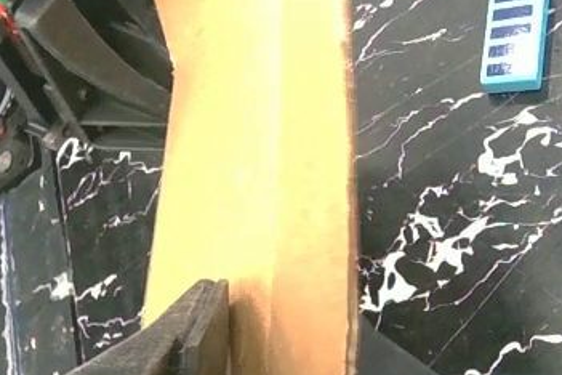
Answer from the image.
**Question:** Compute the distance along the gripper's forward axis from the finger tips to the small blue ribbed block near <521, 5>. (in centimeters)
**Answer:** It's 21.4 centimeters.

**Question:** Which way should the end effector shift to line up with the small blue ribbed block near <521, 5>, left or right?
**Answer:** right

